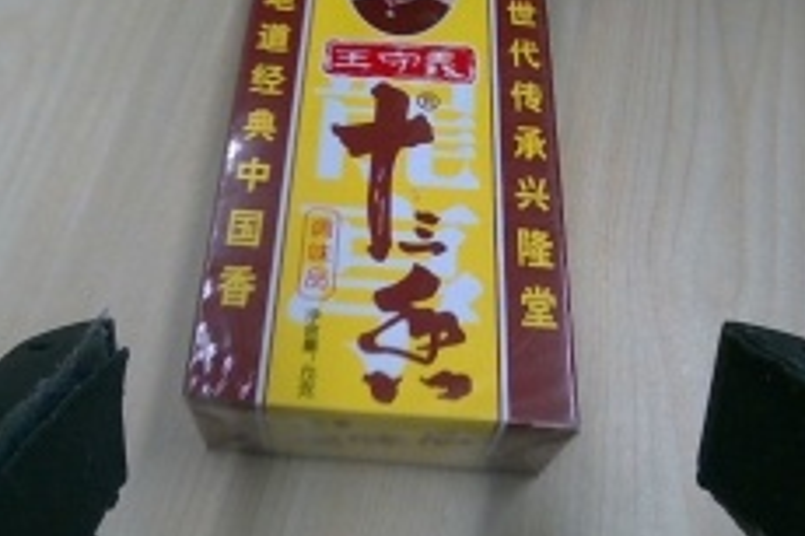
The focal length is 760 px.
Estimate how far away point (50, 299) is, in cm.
14.5
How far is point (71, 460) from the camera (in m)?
0.08
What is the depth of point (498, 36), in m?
0.14
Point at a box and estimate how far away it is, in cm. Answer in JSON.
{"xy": [386, 334], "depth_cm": 11.6}
